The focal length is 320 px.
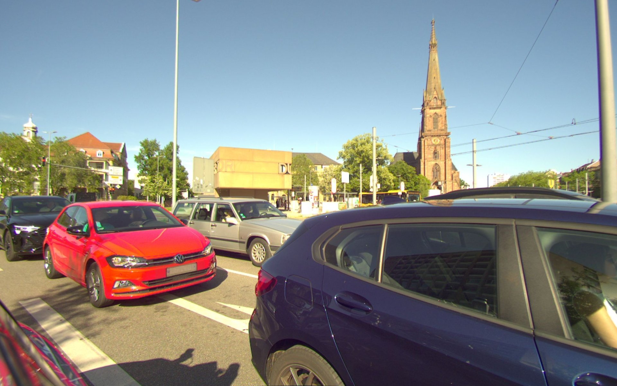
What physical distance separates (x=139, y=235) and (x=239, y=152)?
34.5 meters

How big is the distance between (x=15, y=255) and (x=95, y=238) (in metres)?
5.24

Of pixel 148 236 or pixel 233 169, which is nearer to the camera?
pixel 148 236

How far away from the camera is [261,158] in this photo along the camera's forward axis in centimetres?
3949

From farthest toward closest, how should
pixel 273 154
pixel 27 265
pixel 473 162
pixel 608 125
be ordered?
pixel 273 154 > pixel 473 162 > pixel 27 265 > pixel 608 125

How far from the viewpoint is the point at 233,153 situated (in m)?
38.2

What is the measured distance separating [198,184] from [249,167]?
24.3 meters

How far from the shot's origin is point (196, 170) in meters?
14.7

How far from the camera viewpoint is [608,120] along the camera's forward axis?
21.4 feet

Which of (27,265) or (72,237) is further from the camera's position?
(27,265)

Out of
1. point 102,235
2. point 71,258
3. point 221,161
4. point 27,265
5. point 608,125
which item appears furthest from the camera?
point 221,161

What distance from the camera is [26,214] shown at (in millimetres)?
8526

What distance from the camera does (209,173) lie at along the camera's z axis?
15.3 m

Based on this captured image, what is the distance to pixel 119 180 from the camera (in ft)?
147

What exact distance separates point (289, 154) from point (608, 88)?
35278mm

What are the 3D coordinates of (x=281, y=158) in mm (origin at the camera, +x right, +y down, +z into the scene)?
(-2810, -4121, 40454)

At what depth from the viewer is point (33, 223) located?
787cm

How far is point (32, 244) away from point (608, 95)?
13153mm

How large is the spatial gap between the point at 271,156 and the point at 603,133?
3506cm

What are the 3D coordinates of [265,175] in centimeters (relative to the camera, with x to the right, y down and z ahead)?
(-474, -200, 3959)

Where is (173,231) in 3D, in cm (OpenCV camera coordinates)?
(-208, 61, 511)

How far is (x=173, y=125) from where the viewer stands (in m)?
16.3

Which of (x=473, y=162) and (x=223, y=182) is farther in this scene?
(x=223, y=182)
